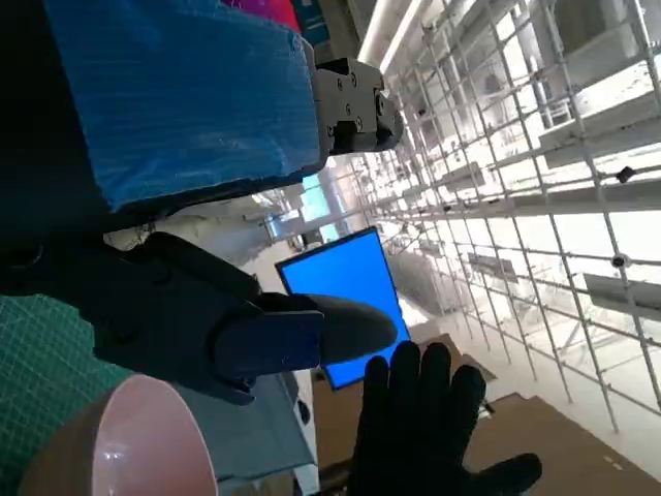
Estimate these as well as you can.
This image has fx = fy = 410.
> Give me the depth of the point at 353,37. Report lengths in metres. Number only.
5.424
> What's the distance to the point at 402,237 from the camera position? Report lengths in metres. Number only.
5.929
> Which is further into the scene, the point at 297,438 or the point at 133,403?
point at 297,438
